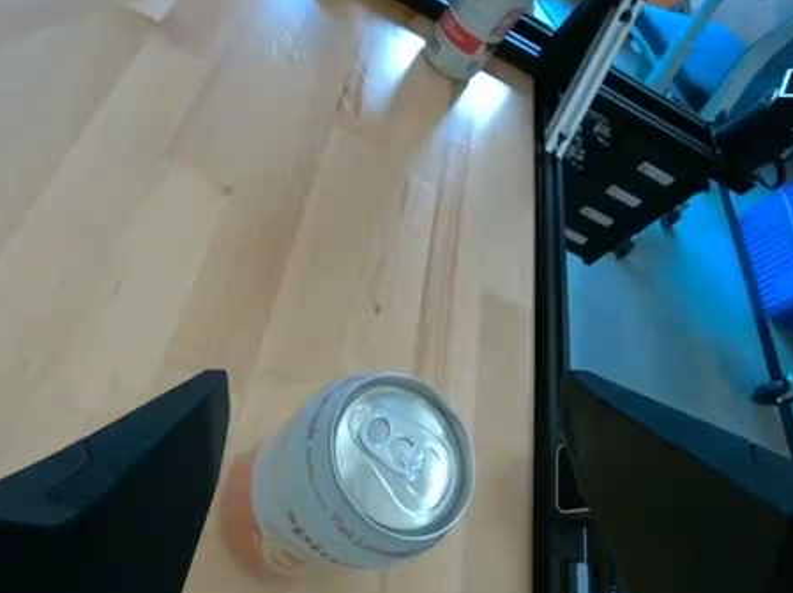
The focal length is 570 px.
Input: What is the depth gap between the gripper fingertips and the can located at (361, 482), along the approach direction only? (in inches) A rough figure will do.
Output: 2 inches along the approach axis.
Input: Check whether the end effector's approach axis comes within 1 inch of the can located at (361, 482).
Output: No
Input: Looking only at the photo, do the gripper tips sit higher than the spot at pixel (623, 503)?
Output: Yes.
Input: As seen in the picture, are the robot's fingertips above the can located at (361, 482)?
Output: Yes.
